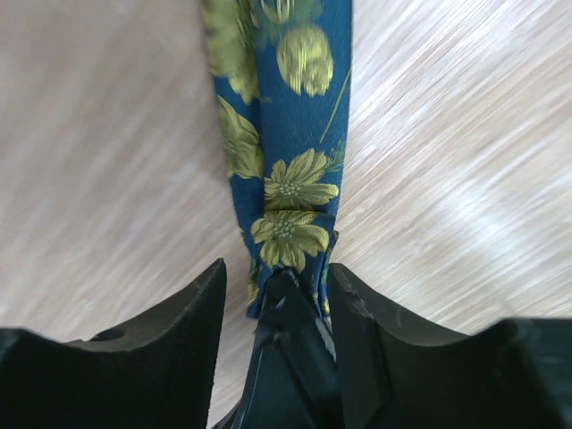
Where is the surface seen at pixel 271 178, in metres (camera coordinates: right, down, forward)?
(-0.007, -0.017, 0.153)

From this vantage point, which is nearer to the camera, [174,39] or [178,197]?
[174,39]

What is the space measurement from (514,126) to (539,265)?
0.11 m

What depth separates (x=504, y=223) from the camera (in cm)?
19.8

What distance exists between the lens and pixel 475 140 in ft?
0.54

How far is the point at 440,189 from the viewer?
180mm

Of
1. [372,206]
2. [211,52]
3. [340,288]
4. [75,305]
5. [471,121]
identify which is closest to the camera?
[340,288]

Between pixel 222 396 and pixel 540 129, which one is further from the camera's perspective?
pixel 222 396

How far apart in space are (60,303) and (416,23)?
0.24 m

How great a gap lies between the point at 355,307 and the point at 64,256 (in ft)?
0.55

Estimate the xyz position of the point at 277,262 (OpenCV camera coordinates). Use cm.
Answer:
(-0.4, 2.1, 16.5)

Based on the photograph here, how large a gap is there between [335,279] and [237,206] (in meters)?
0.07

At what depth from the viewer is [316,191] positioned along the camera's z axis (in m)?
0.16

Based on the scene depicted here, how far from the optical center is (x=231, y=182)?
16.3 cm

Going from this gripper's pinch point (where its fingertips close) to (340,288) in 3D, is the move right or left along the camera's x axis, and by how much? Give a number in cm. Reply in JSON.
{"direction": "right", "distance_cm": 2.0}

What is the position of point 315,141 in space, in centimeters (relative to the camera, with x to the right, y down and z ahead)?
(1.2, -3.1, 14.4)

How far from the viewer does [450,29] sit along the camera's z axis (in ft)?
0.44

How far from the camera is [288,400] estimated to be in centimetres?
16.1

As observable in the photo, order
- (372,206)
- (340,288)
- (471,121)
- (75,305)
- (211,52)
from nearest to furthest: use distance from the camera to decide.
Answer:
(340,288) → (211,52) → (471,121) → (372,206) → (75,305)

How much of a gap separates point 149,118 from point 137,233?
6.4 centimetres

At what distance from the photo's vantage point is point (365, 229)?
192mm

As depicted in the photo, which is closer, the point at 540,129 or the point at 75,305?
the point at 540,129

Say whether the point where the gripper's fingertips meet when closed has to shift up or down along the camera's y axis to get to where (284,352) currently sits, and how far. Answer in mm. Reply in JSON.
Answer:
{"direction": "down", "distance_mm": 45}

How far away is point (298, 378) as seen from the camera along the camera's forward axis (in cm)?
16.2

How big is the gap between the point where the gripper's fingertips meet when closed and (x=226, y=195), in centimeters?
4.5

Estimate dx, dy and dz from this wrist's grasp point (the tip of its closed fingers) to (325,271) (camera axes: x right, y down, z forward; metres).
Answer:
(0.022, 0.008, 0.019)

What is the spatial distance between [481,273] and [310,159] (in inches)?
5.84
